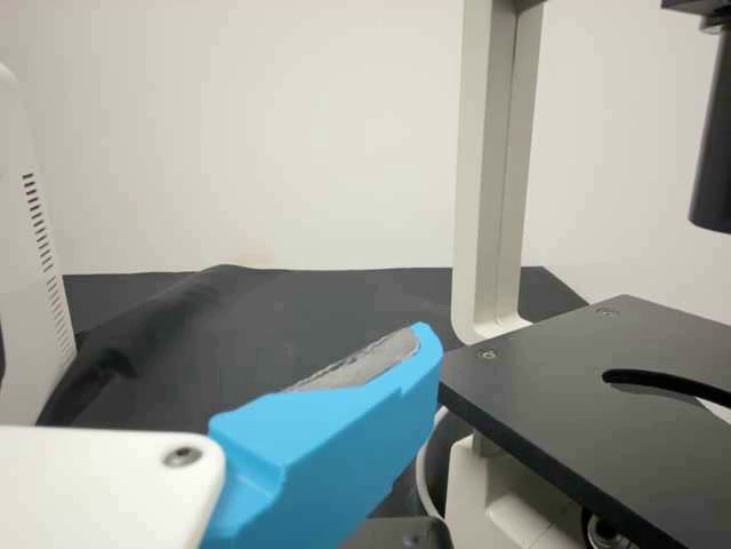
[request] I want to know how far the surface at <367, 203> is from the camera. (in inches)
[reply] It's about 40.7 inches away.
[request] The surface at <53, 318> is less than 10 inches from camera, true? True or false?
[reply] False
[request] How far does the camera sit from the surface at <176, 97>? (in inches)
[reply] The surface at <176, 97> sits about 39.7 inches away.
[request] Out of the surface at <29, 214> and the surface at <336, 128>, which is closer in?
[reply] That would be the surface at <29, 214>.
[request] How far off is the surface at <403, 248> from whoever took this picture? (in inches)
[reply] Roughly 41.8 inches.
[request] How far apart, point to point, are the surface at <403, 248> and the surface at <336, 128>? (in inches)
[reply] Looks like 11.1 inches.
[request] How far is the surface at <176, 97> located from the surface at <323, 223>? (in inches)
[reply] That's roughly 15.1 inches.
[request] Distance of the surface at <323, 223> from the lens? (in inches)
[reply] I'd say 41.6 inches.
